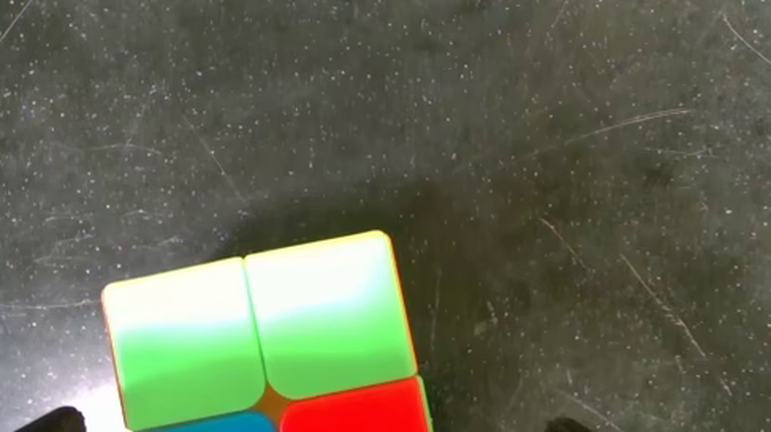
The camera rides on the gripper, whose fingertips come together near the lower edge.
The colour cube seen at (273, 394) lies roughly 2.0 cm from the fingertips.
